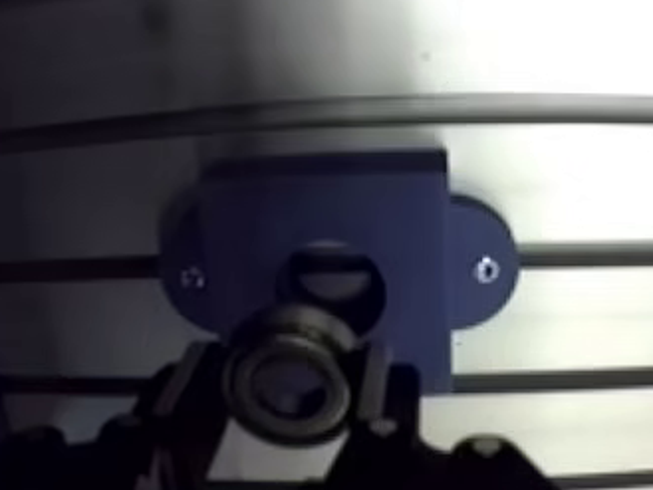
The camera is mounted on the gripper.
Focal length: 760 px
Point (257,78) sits 23.4 cm from the camera.
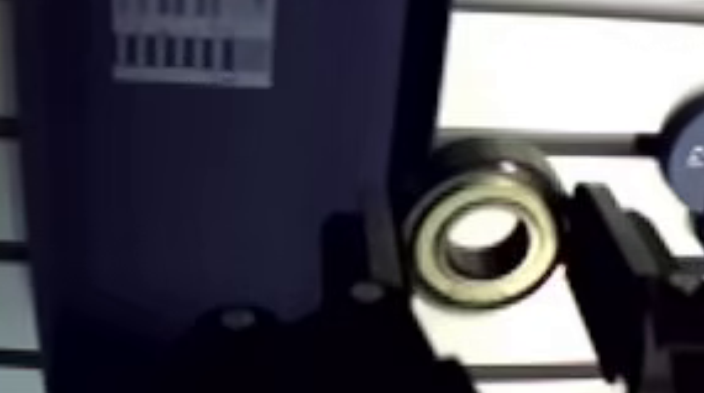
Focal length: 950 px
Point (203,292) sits 33.3 cm from the camera.
